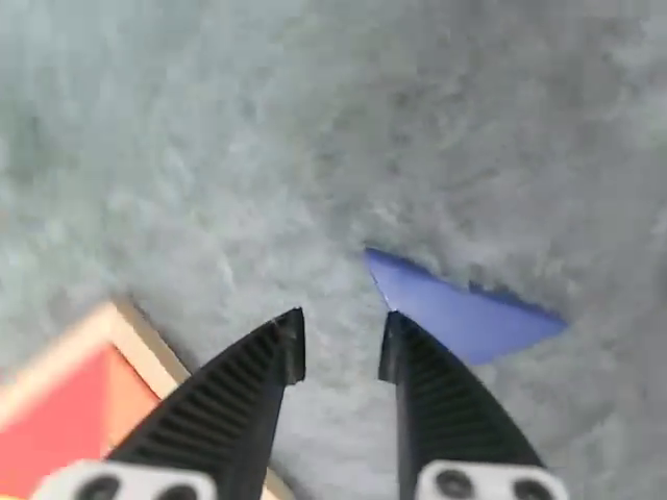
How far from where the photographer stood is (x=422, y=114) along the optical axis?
0.14 metres

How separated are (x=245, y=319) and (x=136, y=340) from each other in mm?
39

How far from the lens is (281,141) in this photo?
14.9 centimetres

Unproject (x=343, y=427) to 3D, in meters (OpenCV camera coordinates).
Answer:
(0.006, 0.067, 0.174)

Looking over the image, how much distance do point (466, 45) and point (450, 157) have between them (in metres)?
0.03

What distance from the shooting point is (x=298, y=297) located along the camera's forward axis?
0.534 ft

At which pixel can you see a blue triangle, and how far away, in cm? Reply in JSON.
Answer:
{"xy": [463, 311], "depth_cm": 15.4}

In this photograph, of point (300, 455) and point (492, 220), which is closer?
point (492, 220)

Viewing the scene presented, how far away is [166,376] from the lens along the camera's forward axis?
169 mm

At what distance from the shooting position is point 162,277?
0.17 metres

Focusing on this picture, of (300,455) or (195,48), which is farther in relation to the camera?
(300,455)

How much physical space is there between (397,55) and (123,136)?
9.1 cm

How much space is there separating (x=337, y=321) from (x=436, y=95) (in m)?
0.08

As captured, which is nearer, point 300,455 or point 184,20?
point 184,20

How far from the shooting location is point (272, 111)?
0.481 ft

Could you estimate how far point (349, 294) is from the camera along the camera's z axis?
16.0 centimetres

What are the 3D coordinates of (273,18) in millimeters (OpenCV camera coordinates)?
(-16, -66, 139)

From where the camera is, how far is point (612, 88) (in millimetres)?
130
